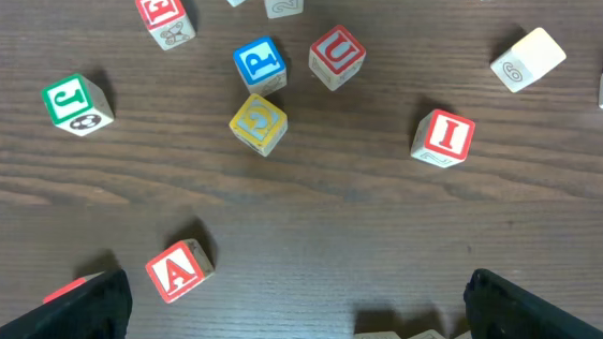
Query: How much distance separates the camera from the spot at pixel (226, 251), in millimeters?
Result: Around 257 mm.
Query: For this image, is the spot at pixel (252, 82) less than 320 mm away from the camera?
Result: yes
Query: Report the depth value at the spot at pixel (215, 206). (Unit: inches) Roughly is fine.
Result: 10 in or so.
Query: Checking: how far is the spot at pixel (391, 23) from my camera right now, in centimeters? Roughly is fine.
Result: Roughly 29 cm from the viewpoint.
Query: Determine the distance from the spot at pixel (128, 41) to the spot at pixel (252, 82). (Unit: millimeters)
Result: Around 122 mm.
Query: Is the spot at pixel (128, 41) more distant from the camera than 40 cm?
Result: no
